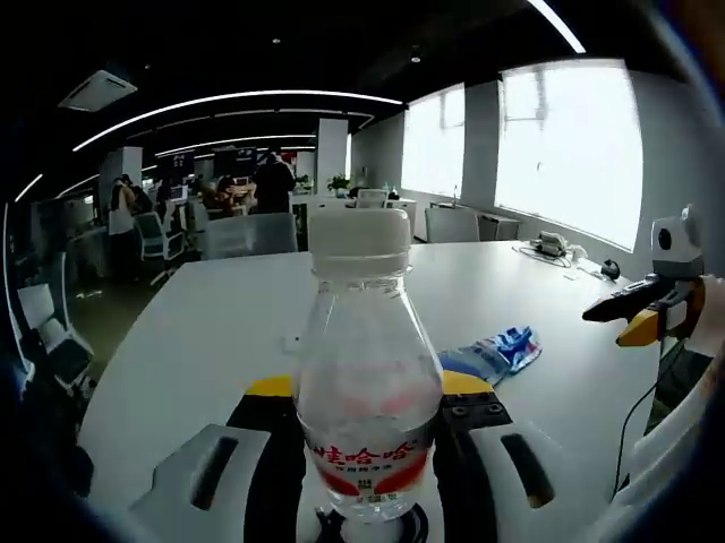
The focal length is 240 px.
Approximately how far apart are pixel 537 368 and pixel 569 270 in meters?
0.94

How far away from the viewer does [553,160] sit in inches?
65.84

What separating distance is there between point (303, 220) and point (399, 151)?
2712 mm

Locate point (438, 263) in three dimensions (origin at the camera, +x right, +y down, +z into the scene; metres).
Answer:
(0.278, -0.023, 0.931)

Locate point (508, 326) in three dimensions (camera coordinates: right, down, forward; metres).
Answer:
(0.350, 0.145, 0.519)

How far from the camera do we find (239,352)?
15.64 inches

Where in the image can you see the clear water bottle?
(365, 373)

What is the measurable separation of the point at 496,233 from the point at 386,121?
4.17m

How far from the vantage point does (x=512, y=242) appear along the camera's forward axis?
1.40 m

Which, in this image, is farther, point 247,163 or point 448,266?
point 247,163

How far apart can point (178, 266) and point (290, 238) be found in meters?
2.26

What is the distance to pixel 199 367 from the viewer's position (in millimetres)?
337

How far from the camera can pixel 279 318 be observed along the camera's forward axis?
0.52 meters

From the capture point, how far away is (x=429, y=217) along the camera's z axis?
145.0 centimetres

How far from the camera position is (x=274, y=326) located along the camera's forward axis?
1.607 feet

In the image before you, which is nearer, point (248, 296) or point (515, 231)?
point (248, 296)

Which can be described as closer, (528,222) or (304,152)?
(528,222)

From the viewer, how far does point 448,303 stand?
627 millimetres
